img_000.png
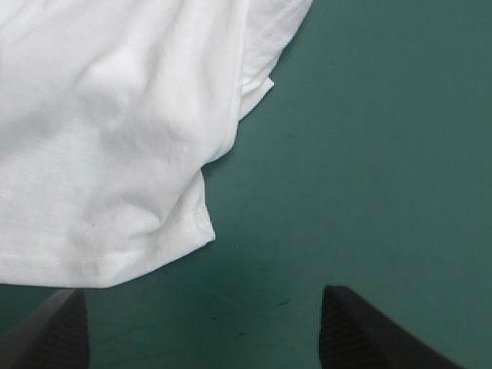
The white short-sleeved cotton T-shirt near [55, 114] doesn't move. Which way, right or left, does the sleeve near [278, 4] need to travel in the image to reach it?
left
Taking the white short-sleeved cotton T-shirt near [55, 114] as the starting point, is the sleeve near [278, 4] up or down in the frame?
up
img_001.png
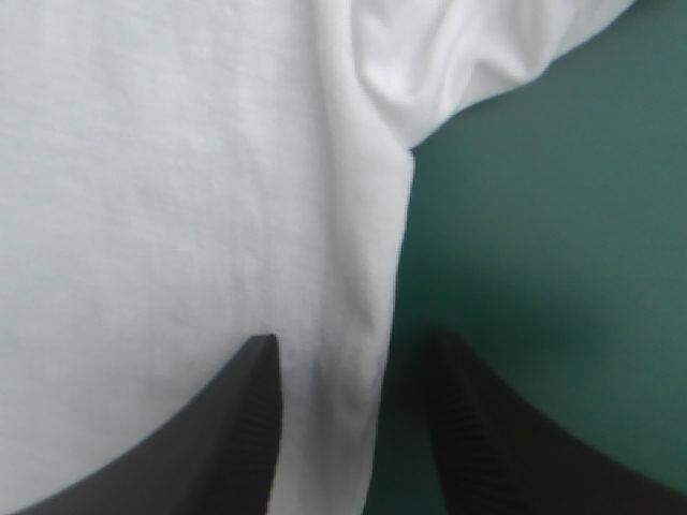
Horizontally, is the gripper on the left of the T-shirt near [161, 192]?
nope
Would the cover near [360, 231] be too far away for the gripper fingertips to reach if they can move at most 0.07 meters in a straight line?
nope
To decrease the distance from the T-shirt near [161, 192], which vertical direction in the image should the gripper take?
up
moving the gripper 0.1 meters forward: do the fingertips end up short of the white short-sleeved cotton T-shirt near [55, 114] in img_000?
yep
